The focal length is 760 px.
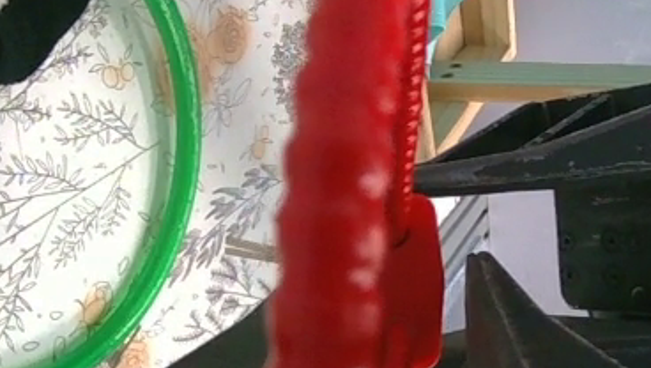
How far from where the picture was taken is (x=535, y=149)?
161 mm

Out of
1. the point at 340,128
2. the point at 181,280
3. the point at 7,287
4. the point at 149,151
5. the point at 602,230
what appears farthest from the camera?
the point at 181,280

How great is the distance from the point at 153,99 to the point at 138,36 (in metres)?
0.030

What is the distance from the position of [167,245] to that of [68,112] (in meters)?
0.078

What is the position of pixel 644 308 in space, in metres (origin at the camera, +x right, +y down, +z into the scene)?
(0.086, 0.034, 0.196)

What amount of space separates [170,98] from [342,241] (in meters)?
0.314

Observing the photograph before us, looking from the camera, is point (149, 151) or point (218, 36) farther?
point (218, 36)

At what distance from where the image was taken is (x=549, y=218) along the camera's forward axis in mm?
818

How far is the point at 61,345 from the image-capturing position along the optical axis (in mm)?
328

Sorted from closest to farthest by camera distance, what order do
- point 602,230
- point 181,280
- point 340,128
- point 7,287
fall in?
point 340,128
point 602,230
point 7,287
point 181,280

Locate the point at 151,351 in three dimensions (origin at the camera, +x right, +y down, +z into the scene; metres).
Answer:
(-0.081, 0.079, 0.376)

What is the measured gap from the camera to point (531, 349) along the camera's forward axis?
91 mm

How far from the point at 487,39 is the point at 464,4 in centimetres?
3.9

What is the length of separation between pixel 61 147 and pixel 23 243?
40 mm

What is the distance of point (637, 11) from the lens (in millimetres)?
686

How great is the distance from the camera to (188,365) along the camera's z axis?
9.2 cm

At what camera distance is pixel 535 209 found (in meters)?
0.821

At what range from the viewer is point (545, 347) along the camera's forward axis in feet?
0.301

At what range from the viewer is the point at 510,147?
0.200m

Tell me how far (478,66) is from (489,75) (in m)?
0.021

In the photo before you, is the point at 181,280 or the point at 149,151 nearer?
the point at 149,151

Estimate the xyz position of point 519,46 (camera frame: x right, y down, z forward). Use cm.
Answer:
(19.7, -13.9, 75.0)
